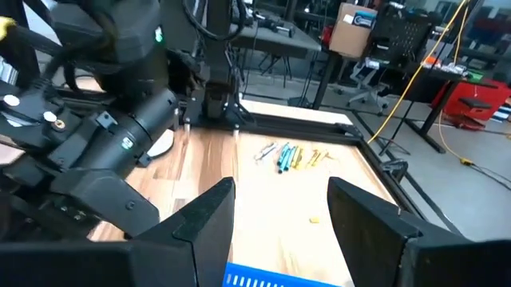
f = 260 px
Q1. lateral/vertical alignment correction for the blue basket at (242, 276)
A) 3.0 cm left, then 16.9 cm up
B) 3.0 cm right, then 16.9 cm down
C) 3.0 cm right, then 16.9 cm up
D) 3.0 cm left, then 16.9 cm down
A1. D) 3.0 cm left, then 16.9 cm down

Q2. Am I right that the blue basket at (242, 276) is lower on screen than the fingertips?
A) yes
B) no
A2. A) yes

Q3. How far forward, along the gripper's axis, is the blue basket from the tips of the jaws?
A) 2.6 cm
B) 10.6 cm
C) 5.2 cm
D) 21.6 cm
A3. B) 10.6 cm

